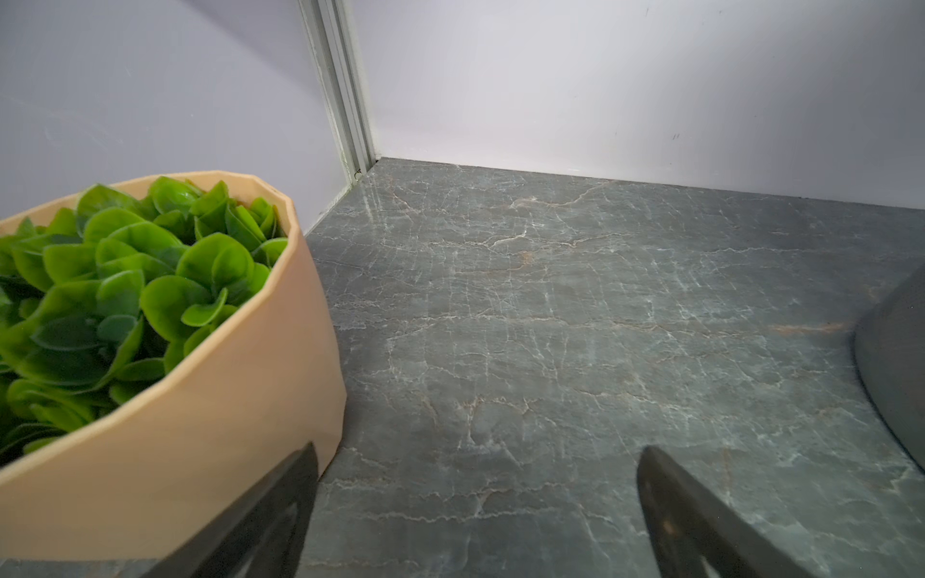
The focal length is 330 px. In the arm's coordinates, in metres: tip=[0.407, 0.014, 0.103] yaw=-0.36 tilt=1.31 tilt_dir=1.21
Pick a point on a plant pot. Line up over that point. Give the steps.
Plant pot: at (123, 488)
Where the gripper would land: (470, 551)
Error right in the image ~ -0.090 m
Error up in the image ~ -0.005 m, after correcting for the viewing angle (in raw pixels, the point is above the landing spot)
Image right, in the arm's axes = (cos(yaw), sin(yaw)) = (cos(-0.36), sin(-0.36)) = (0.936, -0.352)
Image up, in the arm's axes = (-sin(yaw), cos(yaw)) = (0.352, 0.936)
Move = error right * image right + error up * image up = -0.090 * (0.936, -0.352) + (-0.005) * (0.352, 0.936) = (-0.086, 0.027) m
Target = tip + move = (0.407, 0.014) + (-0.086, 0.027) = (0.321, 0.041) m
Distance to move = sqrt((-0.086)**2 + 0.027**2) = 0.090 m
Lined up before the move (within 0.02 m)? 0.090 >= 0.02, so no
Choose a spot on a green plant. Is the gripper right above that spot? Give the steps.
Green plant: at (123, 282)
Where the gripper would land: (470, 551)
Error right in the image ~ -0.110 m
Error up in the image ~ 0.044 m
Image right, in the arm's axes = (cos(yaw), sin(yaw)) = (cos(-0.36), sin(-0.36)) = (0.936, -0.352)
Image up, in the arm's axes = (-sin(yaw), cos(yaw)) = (0.352, 0.936)
Move = error right * image right + error up * image up = -0.110 * (0.936, -0.352) + 0.044 * (0.352, 0.936) = (-0.087, 0.080) m
Target = tip + move = (0.407, 0.014) + (-0.087, 0.080) = (0.320, 0.094) m
Distance to move = sqrt((-0.087)**2 + 0.080**2) = 0.118 m
Lined up (within 0.02 m)? 0.118 >= 0.02, so no
